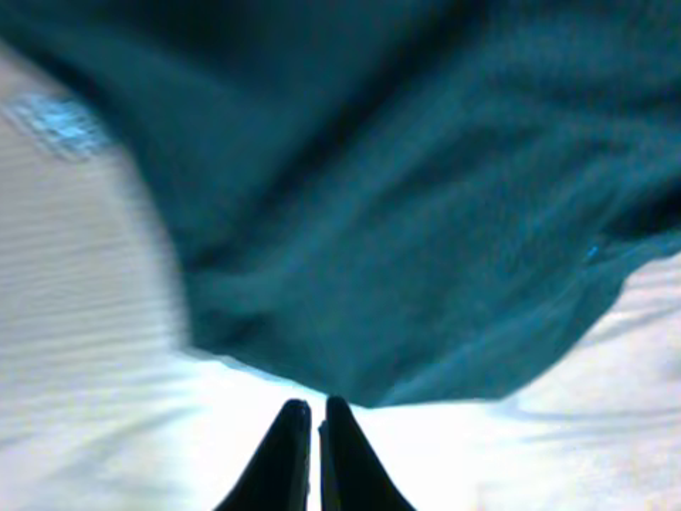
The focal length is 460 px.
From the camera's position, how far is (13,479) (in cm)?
20.9

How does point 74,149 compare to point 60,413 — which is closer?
point 74,149

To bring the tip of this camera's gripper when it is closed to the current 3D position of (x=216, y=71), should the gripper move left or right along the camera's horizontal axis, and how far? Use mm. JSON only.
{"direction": "left", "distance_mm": 28}

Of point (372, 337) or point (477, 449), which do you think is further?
point (477, 449)

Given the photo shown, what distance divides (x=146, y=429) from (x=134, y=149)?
0.133 m

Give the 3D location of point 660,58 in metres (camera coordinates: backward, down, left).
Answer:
(-0.154, -0.063, -0.102)

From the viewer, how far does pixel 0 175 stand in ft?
0.446

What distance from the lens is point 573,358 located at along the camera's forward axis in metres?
0.226

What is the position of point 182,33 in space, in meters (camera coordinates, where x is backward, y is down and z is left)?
(-0.125, -0.062, 0.044)

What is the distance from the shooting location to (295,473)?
0.065m

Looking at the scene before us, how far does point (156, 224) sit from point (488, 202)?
4.65 inches

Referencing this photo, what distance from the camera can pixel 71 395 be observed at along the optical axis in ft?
0.615

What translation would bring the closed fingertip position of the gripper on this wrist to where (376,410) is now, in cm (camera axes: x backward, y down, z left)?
(-12.9, 4.1, -2.5)

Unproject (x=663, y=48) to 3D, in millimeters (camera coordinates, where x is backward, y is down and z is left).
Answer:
(-152, -65, -102)

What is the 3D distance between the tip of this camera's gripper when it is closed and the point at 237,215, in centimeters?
8.3

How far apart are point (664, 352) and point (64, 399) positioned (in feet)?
0.920

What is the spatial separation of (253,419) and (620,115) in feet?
0.625

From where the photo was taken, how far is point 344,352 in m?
0.199

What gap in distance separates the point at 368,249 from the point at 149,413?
124 millimetres

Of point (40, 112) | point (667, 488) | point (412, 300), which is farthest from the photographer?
point (667, 488)

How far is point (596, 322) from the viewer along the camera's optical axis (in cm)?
21.5

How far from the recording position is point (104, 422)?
7.81 inches

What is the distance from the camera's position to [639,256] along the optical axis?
0.197 m

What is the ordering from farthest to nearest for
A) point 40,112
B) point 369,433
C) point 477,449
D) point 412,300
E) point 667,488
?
point 667,488 > point 477,449 > point 369,433 > point 412,300 > point 40,112

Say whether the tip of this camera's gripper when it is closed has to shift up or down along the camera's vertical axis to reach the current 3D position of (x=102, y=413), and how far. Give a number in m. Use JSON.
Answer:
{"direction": "down", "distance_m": 0.036}

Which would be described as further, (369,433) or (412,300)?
(369,433)
